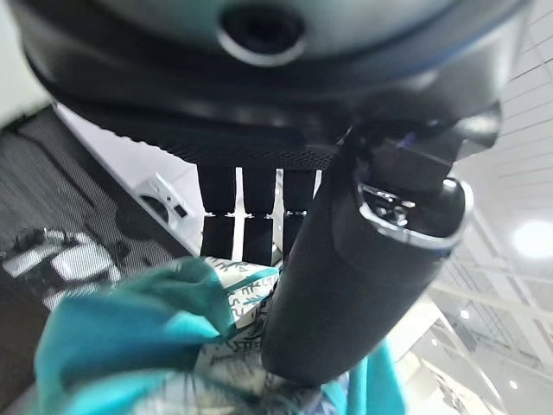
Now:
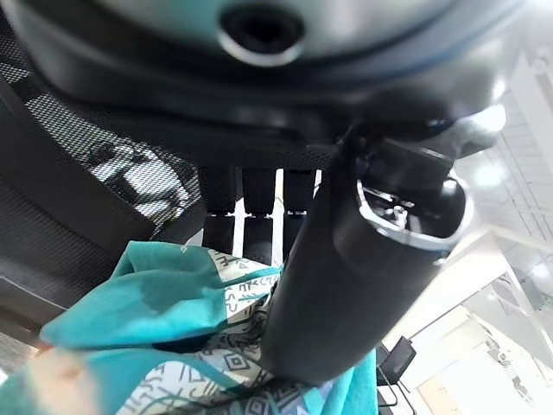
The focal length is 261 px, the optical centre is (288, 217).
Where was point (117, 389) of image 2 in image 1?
out of view
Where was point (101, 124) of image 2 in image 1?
on the gripper
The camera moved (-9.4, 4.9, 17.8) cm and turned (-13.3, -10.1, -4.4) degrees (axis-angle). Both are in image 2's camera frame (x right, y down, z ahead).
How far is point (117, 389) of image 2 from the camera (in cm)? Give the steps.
Same point in image 1: out of view, so can't triangulate
Depth by eye ≈ 8.8 cm
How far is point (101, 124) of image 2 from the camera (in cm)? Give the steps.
Same point in image 1: it moves with the camera, so can't triangulate
Depth by eye ≈ 6.6 cm
